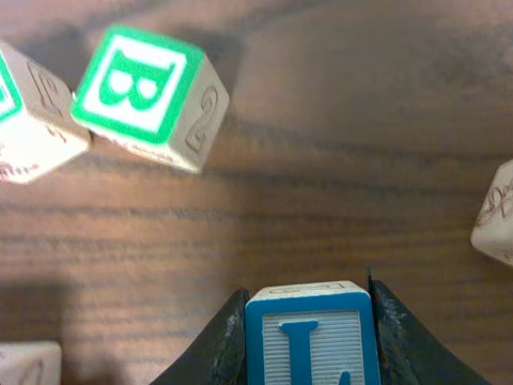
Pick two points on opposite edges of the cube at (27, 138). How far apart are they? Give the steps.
Actual size ≈ 4.2 cm
Edge pixels: (27, 58), (27, 182)
Size in the image = 182 - 58 = 124 px
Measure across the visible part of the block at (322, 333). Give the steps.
Actual size ≈ 3.0 cm
Edge pixels: (247, 333), (374, 333)
Size in the image = 374 - 247 = 127 px
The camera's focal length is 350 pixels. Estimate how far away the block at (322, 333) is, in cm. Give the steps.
Depth = focal length * actual size / size in the image = 350 * 3.0 / 127 = 8.3 cm
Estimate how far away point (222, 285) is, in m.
0.113
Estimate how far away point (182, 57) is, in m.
0.096
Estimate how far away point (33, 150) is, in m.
0.109
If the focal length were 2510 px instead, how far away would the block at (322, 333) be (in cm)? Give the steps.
Depth = focal length * actual size / size in the image = 2510 * 3.0 / 127 = 59.3 cm
